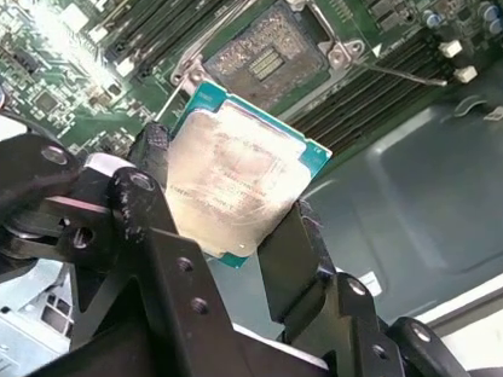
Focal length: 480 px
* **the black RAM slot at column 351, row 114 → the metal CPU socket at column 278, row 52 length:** 0.064 m
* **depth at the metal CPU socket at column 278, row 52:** 0.285 m
